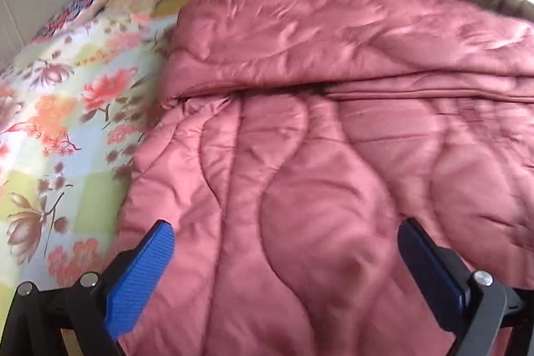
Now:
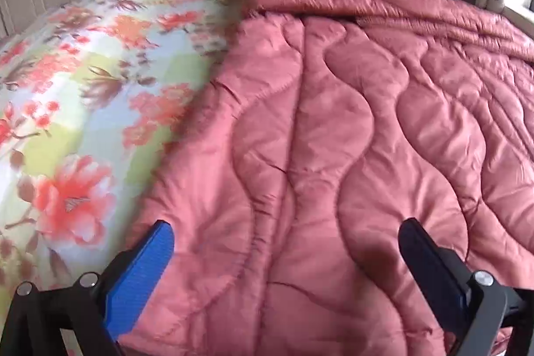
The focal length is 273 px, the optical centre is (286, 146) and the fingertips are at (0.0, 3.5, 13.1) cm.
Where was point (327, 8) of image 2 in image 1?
[276, 82]
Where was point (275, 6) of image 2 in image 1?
[196, 91]
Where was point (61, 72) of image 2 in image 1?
out of view
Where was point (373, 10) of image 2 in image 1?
[352, 72]
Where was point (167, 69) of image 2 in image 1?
[79, 205]
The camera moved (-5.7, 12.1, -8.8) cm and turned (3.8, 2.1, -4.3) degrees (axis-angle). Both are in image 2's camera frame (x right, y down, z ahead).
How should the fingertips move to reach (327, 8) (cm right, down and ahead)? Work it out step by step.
Match in image 1: (276, 82)
Lens distortion: too large to triangulate
Estimated depth ≈ 27.5 cm
Right of the camera ≈ 4.6 cm
Down from the camera ≈ -15.4 cm
Offset = (right, down, depth) - fingertips = (4.6, -15.4, 27.5) - (0.0, 3.5, 13.1) = (4.6, -18.9, 14.4) cm
Between the fingers? no
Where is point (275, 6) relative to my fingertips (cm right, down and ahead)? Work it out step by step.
Match in image 1: (196, 91)
Lens distortion: too large to triangulate
Estimated depth ≈ 27.2 cm
Right of the camera ≈ -1.2 cm
Down from the camera ≈ -15.4 cm
Offset = (right, down, depth) - fingertips = (-1.2, -15.4, 27.2) - (0.0, 3.5, 13.1) = (-1.2, -18.9, 14.1) cm
Between the fingers? no
